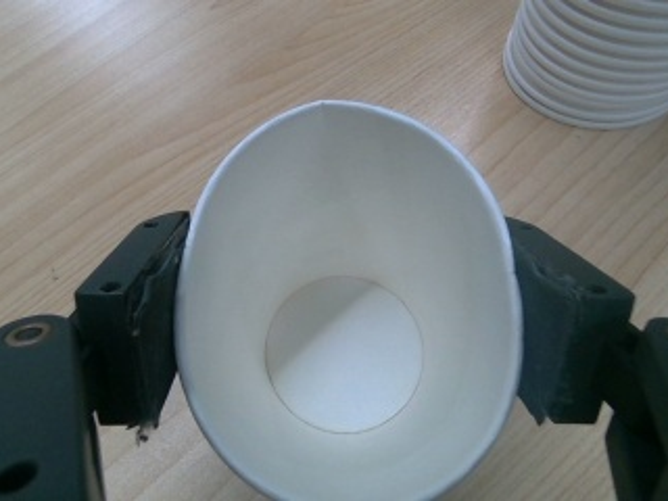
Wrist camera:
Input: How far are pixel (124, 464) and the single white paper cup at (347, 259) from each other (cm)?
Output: approximately 10.2 centimetres
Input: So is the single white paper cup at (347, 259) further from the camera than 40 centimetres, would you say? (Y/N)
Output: N
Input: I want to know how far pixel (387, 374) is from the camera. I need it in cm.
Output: approximately 14.1 centimetres
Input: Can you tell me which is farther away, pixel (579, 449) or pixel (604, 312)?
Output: pixel (579, 449)
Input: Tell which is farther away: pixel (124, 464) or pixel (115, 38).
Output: pixel (115, 38)
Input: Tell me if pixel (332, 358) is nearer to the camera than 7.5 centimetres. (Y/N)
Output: N
